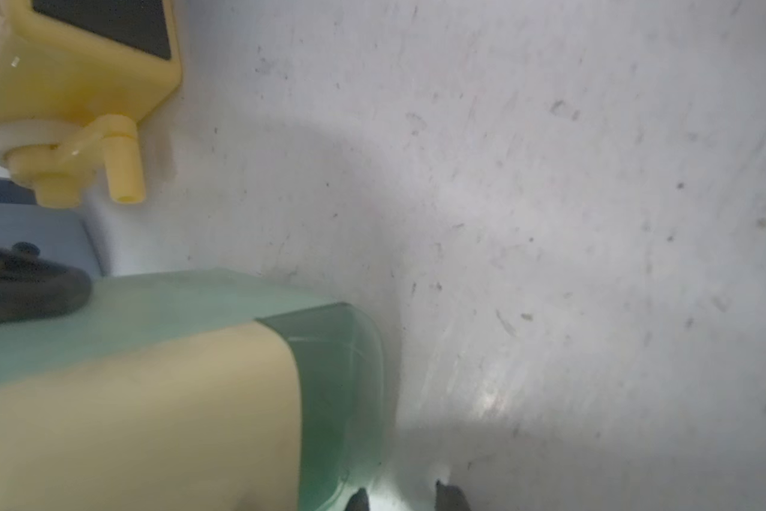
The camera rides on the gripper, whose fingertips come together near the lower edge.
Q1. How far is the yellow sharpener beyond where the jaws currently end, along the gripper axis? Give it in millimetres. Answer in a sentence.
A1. The approach-axis offset between the TCP and the yellow sharpener is 71 mm.

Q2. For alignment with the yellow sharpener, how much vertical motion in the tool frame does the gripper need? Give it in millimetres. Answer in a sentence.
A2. Looking through the wrist camera, the vertical separation between the gripper's forward line and the yellow sharpener is 86 mm up.

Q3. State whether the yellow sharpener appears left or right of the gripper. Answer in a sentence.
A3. From the hand's current position, the yellow sharpener is to the left.

